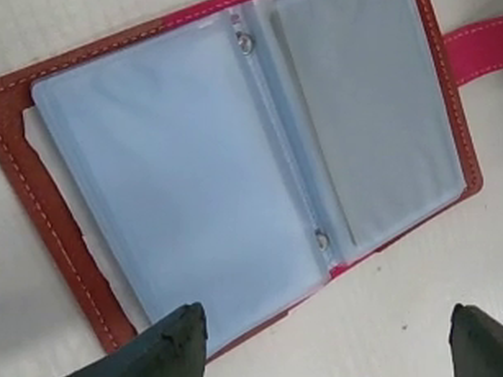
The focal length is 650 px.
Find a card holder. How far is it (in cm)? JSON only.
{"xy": [258, 140], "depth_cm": 20.5}
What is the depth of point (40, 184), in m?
0.178
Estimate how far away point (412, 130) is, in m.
0.239
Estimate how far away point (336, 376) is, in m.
0.247
